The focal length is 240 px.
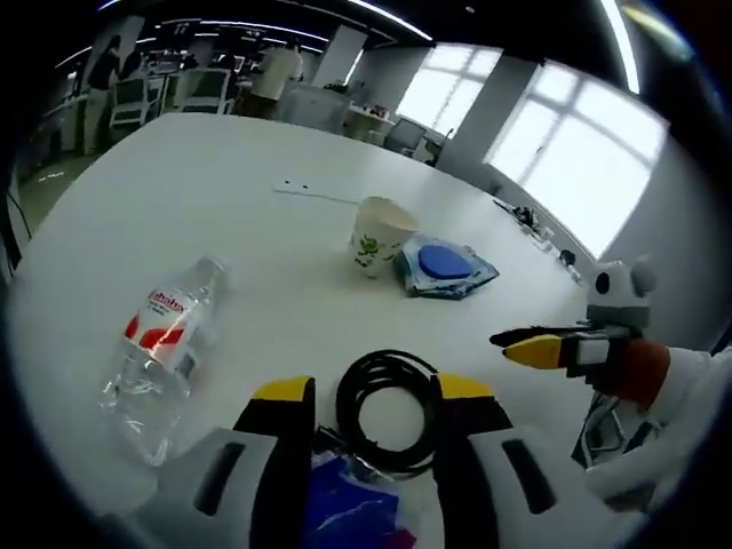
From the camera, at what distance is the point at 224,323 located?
175 mm

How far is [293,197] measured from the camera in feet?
1.208

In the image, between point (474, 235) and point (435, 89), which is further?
point (435, 89)

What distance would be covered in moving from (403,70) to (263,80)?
3.373 metres

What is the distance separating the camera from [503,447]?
0.050m

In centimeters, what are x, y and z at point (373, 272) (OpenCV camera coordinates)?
(0.0, 0.1, 29.4)

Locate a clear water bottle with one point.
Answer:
(167, 343)

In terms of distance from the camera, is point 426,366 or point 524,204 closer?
point 426,366

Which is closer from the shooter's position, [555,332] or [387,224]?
[555,332]

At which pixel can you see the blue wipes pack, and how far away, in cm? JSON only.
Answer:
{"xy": [444, 267], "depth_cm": 36.3}

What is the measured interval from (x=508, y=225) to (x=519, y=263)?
1.426 feet

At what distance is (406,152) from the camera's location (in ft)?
8.635

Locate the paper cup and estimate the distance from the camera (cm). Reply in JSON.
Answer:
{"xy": [380, 236], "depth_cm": 25.6}

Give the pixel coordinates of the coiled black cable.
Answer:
(383, 412)

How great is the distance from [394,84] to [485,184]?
3.332 metres

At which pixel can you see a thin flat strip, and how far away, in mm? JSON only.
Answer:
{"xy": [309, 189], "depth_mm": 408}

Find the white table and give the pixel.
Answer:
[172,172]

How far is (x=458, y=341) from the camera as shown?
0.278 meters

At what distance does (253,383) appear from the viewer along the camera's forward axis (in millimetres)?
151

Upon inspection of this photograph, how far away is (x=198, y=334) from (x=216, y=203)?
0.235 meters

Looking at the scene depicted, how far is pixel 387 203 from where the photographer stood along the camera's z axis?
29.2cm

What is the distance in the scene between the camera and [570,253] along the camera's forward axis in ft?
3.858

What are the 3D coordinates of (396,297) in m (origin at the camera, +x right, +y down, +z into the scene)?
(0.028, 0.032, 0.292)
